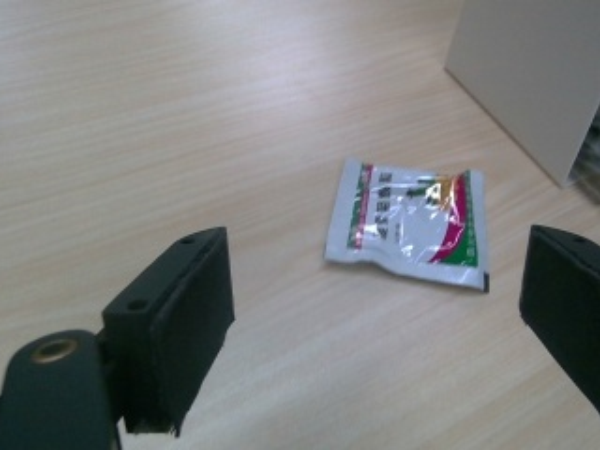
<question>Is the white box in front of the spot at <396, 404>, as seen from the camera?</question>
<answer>no</answer>
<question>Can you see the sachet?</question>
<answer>yes</answer>
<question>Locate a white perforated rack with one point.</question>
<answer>no white perforated rack in this image</answer>
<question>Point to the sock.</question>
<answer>not found</answer>
